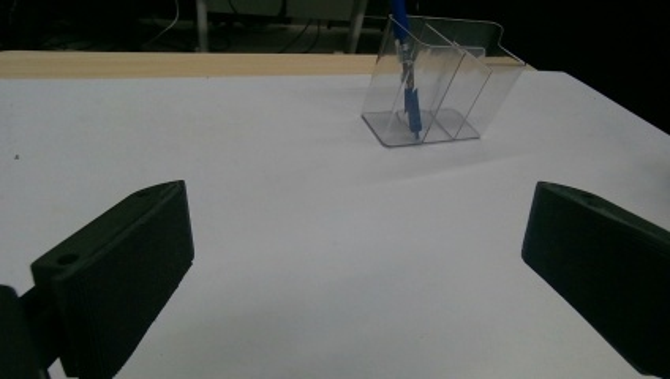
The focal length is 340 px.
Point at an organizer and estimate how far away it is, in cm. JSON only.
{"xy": [466, 70], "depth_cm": 29.5}
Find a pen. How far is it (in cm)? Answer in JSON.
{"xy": [400, 26], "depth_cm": 28.6}
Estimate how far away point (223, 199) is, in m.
0.245
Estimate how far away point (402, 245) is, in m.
0.247
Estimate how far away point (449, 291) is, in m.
0.227
